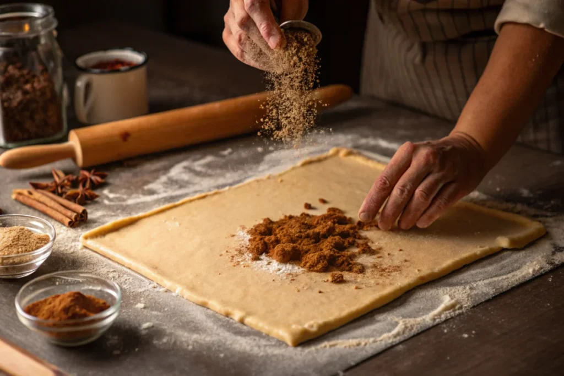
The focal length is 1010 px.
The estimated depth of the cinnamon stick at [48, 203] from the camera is 111.1 cm.
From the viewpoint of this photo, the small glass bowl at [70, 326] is 86.9 cm away.
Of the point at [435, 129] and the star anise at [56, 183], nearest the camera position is the star anise at [56, 183].
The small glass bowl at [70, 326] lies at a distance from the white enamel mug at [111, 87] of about 51.3 cm.
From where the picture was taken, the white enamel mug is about 131.6 cm away.
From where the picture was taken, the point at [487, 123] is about 110.0 cm away.
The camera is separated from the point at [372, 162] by 123.3 cm.
